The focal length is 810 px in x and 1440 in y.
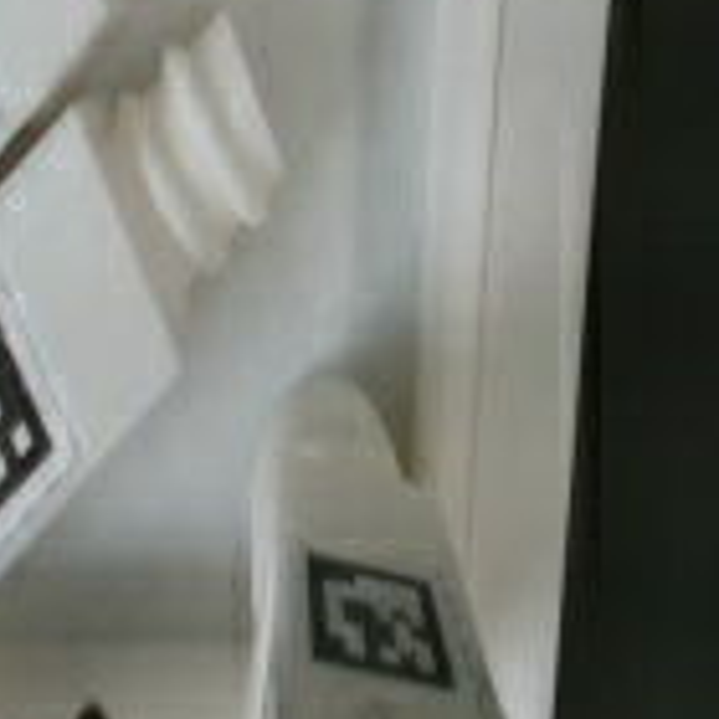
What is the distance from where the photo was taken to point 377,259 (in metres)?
0.18

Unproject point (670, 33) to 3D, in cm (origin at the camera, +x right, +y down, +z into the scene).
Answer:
(7.1, -4.2, 18.2)

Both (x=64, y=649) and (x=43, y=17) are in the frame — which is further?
(x=64, y=649)

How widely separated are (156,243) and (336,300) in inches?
1.83

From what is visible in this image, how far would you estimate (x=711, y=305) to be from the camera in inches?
7.57

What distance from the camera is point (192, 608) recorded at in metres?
0.18

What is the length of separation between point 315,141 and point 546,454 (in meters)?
0.06

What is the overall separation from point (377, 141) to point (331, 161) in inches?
0.41

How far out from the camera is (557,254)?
156 millimetres

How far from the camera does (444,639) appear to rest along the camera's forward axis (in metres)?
0.11

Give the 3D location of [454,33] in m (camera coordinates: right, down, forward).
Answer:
(0.019, -0.037, 0.161)

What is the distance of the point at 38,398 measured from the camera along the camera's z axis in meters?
0.14

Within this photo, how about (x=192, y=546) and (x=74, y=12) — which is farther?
(x=192, y=546)

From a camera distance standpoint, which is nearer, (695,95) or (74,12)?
(74,12)

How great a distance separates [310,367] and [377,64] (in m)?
0.04

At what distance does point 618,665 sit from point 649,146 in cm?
7.3

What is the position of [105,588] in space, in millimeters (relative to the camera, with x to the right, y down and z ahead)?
(-54, 27, 176)

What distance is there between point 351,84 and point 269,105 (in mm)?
18

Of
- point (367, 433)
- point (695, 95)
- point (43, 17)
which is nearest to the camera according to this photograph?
point (43, 17)

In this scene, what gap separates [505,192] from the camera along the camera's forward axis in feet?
0.51

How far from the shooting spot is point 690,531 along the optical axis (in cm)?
19.9

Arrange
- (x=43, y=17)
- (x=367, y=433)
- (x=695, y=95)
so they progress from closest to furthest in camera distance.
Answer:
(x=43, y=17), (x=367, y=433), (x=695, y=95)

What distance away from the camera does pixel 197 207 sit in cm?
14.5
